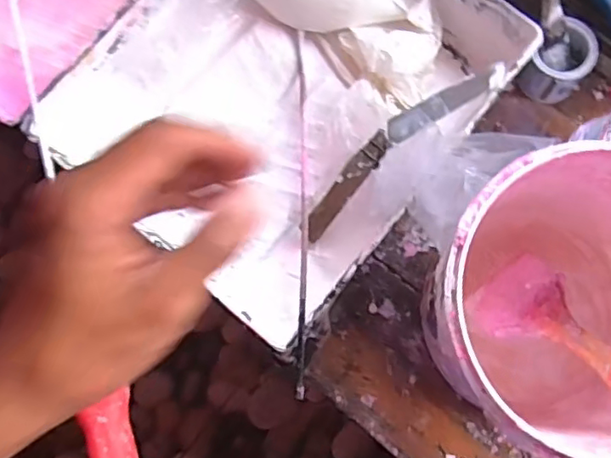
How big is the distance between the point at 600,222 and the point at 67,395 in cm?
41.3

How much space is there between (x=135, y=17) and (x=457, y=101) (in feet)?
0.944

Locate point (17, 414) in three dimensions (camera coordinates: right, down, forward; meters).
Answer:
(-0.097, 0.063, 0.216)

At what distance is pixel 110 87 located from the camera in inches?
20.79

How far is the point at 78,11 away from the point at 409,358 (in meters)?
0.441

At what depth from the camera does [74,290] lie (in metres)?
0.214

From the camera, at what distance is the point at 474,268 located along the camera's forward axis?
48.7cm

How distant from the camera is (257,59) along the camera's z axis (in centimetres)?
54.3

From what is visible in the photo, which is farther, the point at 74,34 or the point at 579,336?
the point at 74,34

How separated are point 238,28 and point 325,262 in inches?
9.26

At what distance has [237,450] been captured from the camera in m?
1.231

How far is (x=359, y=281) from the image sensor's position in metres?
0.523

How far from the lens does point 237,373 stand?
49.66 inches

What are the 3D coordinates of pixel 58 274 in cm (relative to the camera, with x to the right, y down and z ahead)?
(-8.4, 1.5, 21.2)

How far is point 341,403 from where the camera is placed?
1.679ft

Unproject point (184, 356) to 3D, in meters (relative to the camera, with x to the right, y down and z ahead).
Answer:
(-0.241, 0.257, 1.243)

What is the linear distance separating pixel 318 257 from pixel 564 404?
9.39 inches

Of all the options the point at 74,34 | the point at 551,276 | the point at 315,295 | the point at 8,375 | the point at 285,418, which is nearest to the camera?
the point at 8,375

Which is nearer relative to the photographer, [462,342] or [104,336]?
[104,336]

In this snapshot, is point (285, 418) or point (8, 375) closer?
point (8, 375)

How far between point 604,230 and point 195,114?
0.373 meters

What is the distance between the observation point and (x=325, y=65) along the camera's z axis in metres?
0.538

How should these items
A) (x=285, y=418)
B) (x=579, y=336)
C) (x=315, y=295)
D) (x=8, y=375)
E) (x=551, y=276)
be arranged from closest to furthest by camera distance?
(x=8, y=375), (x=579, y=336), (x=551, y=276), (x=315, y=295), (x=285, y=418)
